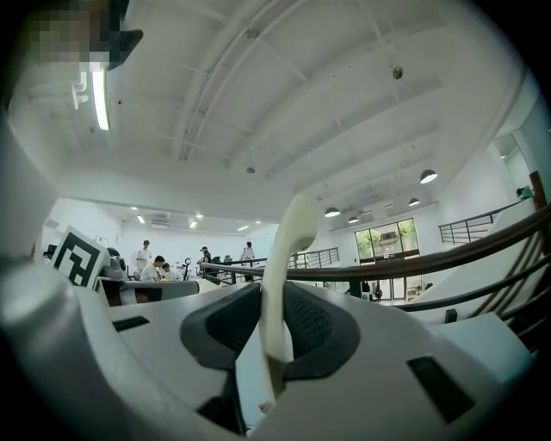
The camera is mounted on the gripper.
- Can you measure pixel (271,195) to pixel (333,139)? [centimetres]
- 263.6 centimetres
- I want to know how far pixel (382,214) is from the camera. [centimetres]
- 528.6 centimetres
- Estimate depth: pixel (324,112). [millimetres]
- 2256 millimetres
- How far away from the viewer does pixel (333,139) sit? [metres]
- 2.999 metres
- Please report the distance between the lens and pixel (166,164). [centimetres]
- 250.7 centimetres
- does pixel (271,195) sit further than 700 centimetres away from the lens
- no
